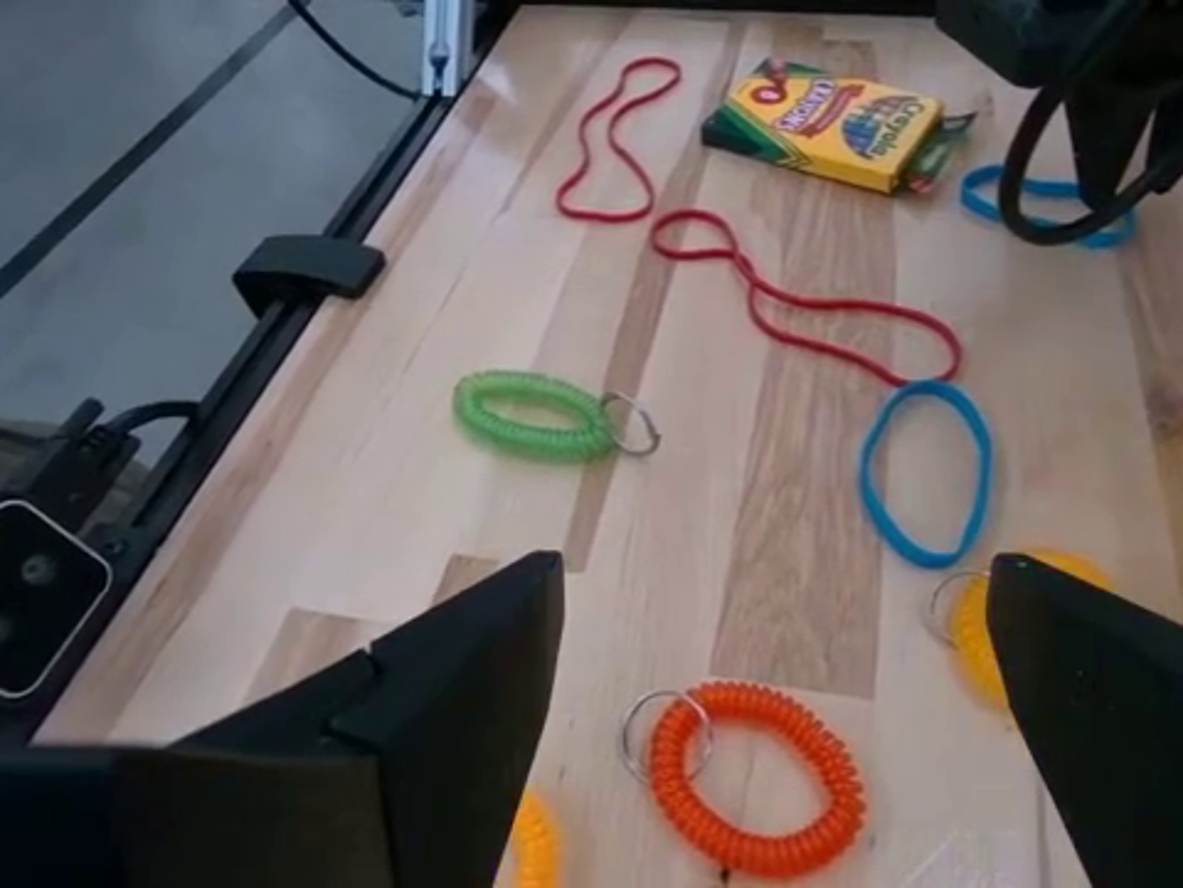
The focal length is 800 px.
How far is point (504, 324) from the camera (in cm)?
31.8
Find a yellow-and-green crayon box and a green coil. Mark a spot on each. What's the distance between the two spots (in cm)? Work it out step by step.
Yellow-and-green crayon box: at (839, 127), depth ≈ 36.8 cm
Green coil: at (565, 445), depth ≈ 27.3 cm
Difference in the image plane ≈ 18.3 cm
Depth difference = 36.8 - 27.3 = 9.5 cm
Straight-line distance = √(difference in the image plane² + depth difference²) = √(18.3² + 9.5²) = 20.6 cm
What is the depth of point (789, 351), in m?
0.30
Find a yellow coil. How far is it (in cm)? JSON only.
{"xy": [964, 645], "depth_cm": 22.4}
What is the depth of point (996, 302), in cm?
31.2
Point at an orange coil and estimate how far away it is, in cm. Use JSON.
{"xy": [807, 847], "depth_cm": 19.3}
